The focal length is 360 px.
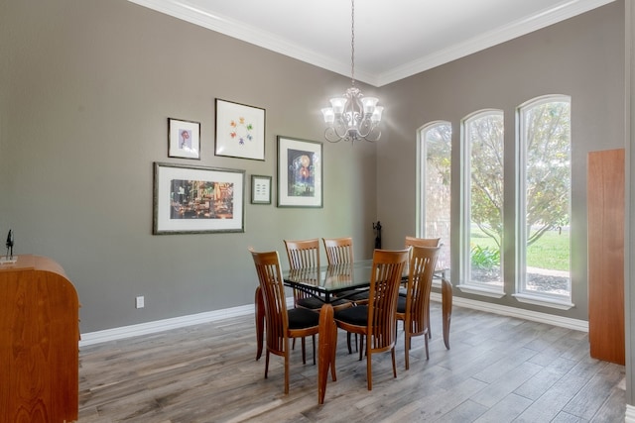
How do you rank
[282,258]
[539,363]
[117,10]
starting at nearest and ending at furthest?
[539,363], [117,10], [282,258]

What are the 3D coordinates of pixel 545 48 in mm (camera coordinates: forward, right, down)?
(4156, 2633, -1893)

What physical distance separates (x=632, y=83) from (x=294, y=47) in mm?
3796

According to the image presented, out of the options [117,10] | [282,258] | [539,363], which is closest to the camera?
[539,363]

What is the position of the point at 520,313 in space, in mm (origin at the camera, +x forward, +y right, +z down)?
(4348, 2454, 1236)

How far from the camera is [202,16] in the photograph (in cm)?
409

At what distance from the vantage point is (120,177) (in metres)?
3.61

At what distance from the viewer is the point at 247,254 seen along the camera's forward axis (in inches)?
179

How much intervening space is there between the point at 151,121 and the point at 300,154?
1.95m

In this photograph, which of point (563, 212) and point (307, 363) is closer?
point (307, 363)

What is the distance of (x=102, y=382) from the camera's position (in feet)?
8.76

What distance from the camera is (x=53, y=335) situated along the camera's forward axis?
214 cm

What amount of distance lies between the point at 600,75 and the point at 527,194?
142 centimetres

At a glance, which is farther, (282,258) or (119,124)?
(282,258)

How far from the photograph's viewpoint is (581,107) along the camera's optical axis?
3840 millimetres

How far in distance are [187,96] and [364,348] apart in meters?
3.26

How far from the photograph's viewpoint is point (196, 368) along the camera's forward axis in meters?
2.94

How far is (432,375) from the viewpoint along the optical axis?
2.78 metres

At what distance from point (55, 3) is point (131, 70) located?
0.78 metres

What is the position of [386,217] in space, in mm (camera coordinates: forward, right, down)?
(5891, 1130, 98)

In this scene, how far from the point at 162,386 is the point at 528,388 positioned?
2646mm

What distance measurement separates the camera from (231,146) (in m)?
4.37

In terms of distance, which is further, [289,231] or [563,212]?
[289,231]
